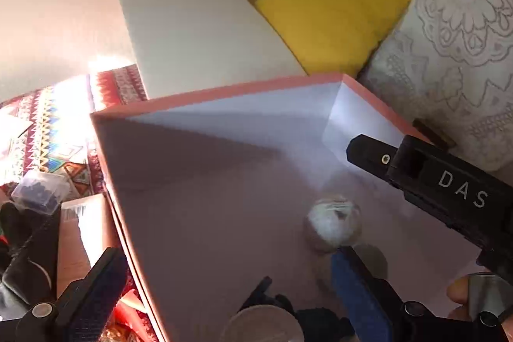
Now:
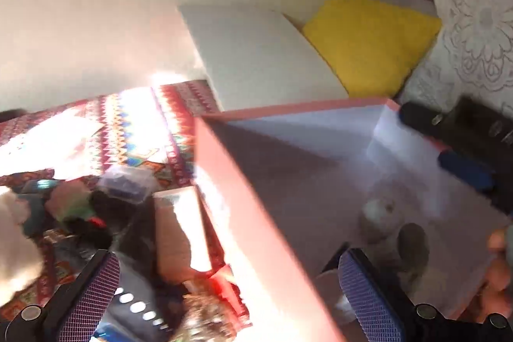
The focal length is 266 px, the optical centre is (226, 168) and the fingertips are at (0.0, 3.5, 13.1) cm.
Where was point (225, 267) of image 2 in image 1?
[130, 292]
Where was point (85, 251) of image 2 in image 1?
out of view
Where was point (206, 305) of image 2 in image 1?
[104, 339]
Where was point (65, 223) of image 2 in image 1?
out of view
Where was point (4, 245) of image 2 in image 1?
out of view
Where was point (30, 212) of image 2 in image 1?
out of view
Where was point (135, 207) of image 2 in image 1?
[44, 220]
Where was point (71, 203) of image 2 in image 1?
out of view
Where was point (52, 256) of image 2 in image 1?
out of view
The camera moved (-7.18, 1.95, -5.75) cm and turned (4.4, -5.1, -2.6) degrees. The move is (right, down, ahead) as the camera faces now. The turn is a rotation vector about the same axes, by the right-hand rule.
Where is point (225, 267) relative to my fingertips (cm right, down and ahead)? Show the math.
In image 1: (130, 292)
Lens distortion: too large to triangulate
Depth by eye ~ 26.8 cm
Right of the camera ~ -0.1 cm
Down from the camera ~ 10.5 cm
Offset = (right, down, depth) - fingertips = (-0.1, 10.5, 26.8) - (0.0, 3.5, 13.1) = (-0.1, 7.0, 13.7) cm
Is that point where the fingertips would close? no
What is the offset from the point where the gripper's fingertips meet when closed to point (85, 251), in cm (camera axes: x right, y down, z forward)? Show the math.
In image 1: out of view, so can't triangulate
Depth by eye ~ 23.2 cm
Right of the camera ~ -14.2 cm
Down from the camera ~ 8.4 cm
Offset = (right, down, depth) - fingertips = (-14.2, 8.4, 23.2) - (0.0, 3.5, 13.1) = (-14.2, 4.9, 10.1) cm
Is that point where the fingertips would close? no
